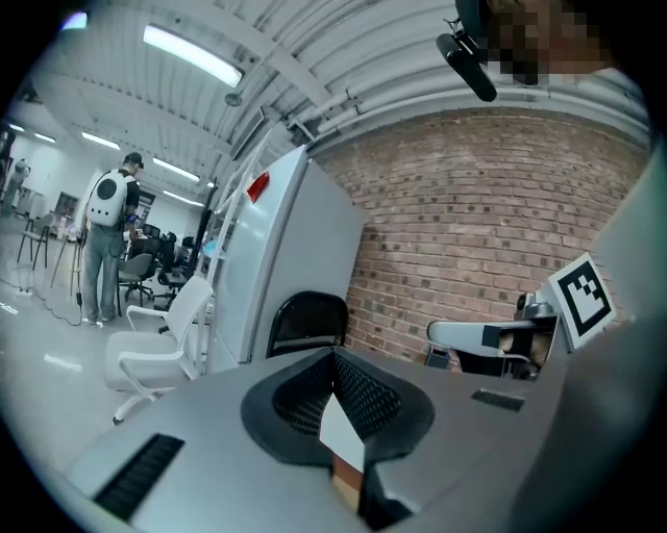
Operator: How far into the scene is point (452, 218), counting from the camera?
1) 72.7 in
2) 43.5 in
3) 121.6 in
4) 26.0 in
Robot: 4
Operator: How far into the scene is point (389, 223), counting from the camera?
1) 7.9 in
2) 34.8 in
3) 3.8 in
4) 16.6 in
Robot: 2
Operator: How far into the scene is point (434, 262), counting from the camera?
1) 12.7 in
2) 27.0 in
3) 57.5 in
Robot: 2
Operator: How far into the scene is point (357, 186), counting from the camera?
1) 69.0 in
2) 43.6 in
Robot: 2
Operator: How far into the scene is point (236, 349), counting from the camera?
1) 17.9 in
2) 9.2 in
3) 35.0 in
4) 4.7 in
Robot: 1
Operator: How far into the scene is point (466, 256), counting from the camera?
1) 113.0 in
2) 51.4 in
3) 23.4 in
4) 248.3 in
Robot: 3
